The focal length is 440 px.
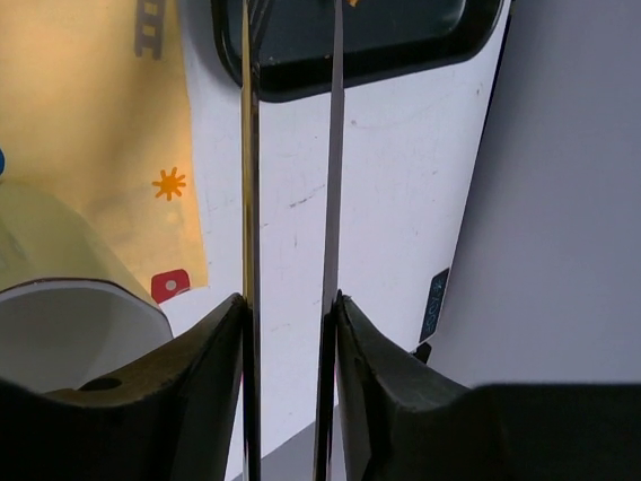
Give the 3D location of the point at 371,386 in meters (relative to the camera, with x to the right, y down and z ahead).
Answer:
(0.008, 0.024, 0.071)

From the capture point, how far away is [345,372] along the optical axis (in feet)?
0.346

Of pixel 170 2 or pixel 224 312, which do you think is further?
pixel 170 2

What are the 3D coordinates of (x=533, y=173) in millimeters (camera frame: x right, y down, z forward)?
(208, -66, 437)

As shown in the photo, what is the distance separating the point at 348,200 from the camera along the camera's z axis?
35.6 centimetres

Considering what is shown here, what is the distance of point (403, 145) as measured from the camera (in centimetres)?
37.0

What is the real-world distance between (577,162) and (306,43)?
0.917 ft

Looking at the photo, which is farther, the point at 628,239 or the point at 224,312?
the point at 628,239

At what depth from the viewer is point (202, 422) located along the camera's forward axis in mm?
90

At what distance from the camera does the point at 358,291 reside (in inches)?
16.73

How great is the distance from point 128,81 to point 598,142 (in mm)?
373

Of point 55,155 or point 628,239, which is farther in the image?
point 628,239

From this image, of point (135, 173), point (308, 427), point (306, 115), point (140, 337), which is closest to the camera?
point (140, 337)

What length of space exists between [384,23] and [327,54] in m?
0.052

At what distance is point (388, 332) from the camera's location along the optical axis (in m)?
0.507

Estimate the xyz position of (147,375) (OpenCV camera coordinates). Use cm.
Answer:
(-3.0, 2.3, 7.5)

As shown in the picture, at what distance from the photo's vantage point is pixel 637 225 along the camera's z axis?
376 millimetres

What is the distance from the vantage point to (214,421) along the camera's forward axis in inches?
3.98

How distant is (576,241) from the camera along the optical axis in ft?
1.384

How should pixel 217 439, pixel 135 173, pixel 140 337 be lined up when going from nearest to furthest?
pixel 217 439 < pixel 140 337 < pixel 135 173

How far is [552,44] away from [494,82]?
0.057 meters

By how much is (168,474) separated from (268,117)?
0.760 feet

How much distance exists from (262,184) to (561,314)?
344 millimetres
